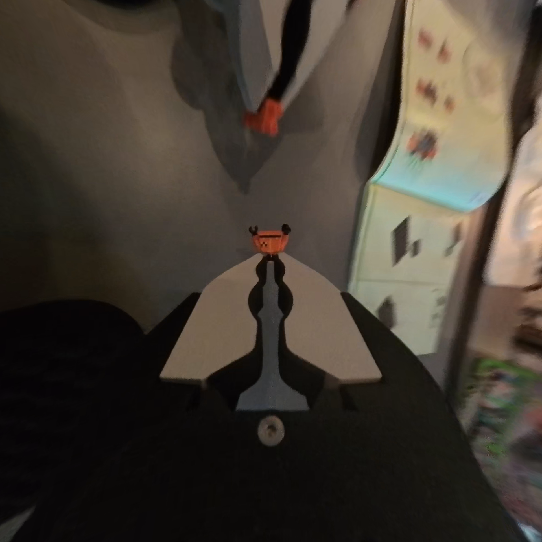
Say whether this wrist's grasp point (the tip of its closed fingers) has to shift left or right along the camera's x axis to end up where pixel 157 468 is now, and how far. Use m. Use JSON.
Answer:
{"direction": "left", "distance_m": 0.022}

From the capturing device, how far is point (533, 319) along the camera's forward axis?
72.54 inches

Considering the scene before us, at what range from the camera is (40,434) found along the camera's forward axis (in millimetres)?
141

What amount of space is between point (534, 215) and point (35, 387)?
61.5cm

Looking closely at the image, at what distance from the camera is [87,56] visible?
5.31 inches

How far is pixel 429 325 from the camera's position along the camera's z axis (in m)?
0.31

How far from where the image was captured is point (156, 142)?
155mm

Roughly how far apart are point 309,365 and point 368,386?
0.02 meters

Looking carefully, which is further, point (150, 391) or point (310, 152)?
point (310, 152)

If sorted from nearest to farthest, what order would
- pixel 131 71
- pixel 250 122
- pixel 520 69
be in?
pixel 250 122, pixel 131 71, pixel 520 69

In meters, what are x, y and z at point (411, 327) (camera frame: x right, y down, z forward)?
(0.183, 0.073, 0.296)

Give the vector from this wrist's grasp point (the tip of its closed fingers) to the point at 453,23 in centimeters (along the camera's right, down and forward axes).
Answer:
(18.7, -24.6, 9.0)

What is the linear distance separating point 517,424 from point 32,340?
0.56 metres

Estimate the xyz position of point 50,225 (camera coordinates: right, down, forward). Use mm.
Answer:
(-137, -28, 141)

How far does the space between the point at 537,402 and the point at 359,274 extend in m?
0.34

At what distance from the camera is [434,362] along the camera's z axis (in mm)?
335

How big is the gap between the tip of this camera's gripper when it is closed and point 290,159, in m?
0.10

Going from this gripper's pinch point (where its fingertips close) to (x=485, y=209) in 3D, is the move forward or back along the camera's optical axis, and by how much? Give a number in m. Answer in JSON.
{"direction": "forward", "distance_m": 0.175}

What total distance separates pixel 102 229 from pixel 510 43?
1.626ft

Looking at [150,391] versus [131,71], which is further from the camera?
[131,71]

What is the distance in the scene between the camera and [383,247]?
0.820ft

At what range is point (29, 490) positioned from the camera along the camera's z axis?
0.470 feet

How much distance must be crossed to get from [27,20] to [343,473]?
0.24 meters

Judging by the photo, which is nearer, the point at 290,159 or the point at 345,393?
the point at 345,393

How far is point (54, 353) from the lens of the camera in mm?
138

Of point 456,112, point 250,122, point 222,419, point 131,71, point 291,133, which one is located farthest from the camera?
point 456,112

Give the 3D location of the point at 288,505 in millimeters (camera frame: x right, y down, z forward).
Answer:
(3, 41, 40)
